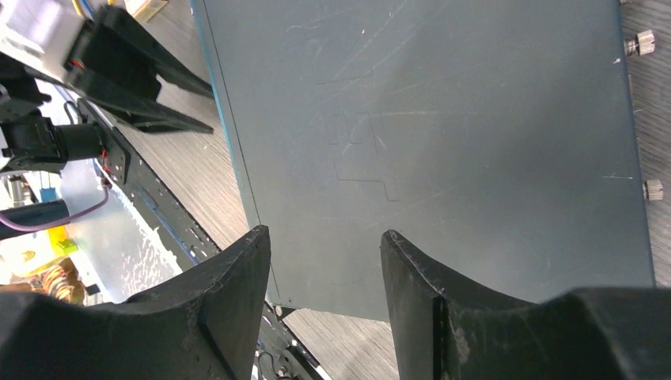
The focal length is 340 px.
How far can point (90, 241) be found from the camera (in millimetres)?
815

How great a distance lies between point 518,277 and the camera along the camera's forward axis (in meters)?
0.188

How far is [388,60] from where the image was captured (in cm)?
20.6

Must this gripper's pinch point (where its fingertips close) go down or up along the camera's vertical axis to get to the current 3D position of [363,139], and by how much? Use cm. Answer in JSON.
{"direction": "up", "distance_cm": 5.5}

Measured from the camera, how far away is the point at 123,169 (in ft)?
1.914

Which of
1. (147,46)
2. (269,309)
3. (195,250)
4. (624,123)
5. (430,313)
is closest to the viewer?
(430,313)

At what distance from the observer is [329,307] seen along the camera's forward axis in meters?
0.288

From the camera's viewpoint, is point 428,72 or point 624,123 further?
point 428,72

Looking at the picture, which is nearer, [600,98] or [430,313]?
[430,313]

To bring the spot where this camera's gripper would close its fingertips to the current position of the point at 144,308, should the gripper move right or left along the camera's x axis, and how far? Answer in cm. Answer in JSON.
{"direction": "left", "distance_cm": 3.1}

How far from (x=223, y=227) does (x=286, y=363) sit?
0.184 meters

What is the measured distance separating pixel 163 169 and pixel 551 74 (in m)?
0.498

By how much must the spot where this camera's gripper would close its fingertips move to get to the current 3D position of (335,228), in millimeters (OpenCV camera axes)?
(6, 8, 115)

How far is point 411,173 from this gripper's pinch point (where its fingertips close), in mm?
89

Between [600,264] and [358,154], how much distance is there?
146mm

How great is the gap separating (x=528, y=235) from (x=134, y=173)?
0.589m

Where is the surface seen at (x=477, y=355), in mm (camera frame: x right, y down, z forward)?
(24, 26, 56)

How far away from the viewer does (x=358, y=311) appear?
0.269m

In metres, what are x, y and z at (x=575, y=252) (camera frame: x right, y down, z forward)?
(0.121, 0.029, 0.168)

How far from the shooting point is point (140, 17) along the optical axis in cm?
43.2

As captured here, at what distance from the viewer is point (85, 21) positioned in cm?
28.6

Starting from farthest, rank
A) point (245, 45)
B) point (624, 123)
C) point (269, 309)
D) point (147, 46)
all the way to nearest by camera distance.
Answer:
1. point (269, 309)
2. point (147, 46)
3. point (245, 45)
4. point (624, 123)

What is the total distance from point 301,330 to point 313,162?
0.222 meters

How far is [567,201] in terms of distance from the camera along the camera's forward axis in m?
0.166

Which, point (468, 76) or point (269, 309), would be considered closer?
point (468, 76)

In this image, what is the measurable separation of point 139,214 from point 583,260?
627mm

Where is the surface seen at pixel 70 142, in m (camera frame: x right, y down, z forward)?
(-0.434, -0.087, 0.564)
